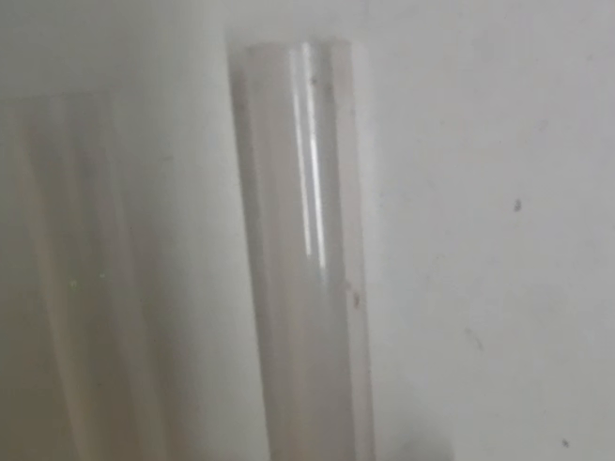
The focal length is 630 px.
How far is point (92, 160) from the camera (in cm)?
10.5
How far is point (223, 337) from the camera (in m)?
0.108
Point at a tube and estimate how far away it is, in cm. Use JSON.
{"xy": [292, 81], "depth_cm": 9.8}
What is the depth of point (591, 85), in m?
0.093
